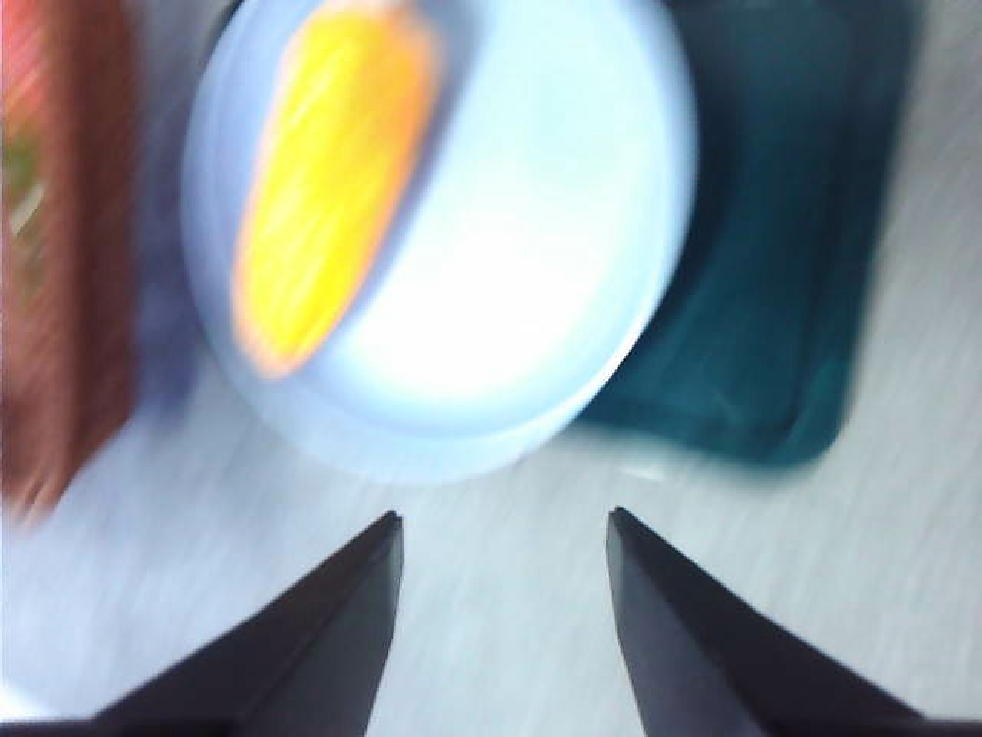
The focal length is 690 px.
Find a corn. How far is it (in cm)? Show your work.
Position in the image: (359, 80)
Endpoints: (258, 167), (397, 208)
Span in the image = √((397 − 258)² + (208 − 167)²) = 145 px
Real span ≈ 4.9 cm
Distance from the camera = focal length × real span ÷ span in the image = 690 × 4.9 ÷ 145 = 23.3 cm
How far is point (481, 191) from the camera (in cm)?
25.7
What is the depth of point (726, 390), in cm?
23.1
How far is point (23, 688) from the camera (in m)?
0.45
